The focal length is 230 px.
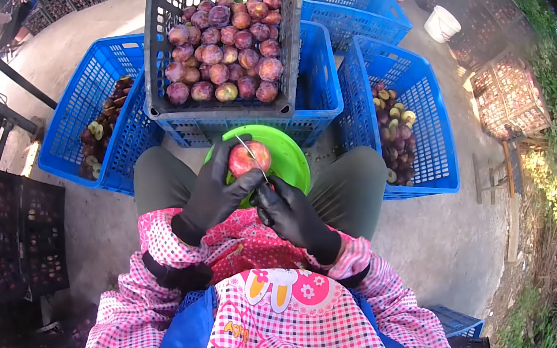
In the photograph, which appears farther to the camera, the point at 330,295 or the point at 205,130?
the point at 205,130

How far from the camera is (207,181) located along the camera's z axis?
283 millimetres

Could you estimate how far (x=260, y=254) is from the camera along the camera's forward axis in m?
0.35

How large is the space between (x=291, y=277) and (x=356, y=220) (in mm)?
225

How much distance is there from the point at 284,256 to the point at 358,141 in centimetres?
47.5

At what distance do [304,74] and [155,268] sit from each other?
0.84 meters

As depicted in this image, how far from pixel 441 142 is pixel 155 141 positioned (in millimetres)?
1055

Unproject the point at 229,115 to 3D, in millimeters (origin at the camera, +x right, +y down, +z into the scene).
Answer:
(-110, -136, 494)

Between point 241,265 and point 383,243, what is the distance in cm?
69.0

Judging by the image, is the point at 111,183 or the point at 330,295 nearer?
the point at 330,295

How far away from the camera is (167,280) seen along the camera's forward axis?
0.28m

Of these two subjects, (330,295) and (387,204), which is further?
(387,204)

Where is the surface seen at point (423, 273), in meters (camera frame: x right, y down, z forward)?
(0.675, 0.429, 0.797)

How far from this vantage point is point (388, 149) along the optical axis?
787 mm

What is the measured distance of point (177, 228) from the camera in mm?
288

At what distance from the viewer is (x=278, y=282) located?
0.25 m

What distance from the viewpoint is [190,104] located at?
1.766 feet

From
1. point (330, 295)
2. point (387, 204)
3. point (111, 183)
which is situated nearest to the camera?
point (330, 295)

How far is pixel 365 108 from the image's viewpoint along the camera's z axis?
0.63 m

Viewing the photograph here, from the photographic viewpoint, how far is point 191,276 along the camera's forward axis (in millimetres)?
321

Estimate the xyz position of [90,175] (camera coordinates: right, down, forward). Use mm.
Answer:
(-754, -14, 671)

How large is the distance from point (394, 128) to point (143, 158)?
2.693 feet

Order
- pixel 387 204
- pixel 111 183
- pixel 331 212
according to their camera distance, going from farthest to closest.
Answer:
1. pixel 387 204
2. pixel 111 183
3. pixel 331 212
